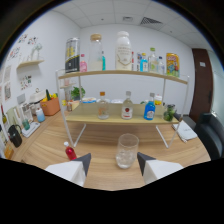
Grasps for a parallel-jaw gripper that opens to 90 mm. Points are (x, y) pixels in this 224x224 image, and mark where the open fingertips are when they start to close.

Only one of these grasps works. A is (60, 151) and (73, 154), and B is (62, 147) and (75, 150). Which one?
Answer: B

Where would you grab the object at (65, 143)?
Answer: [[65, 154], [71, 143]]

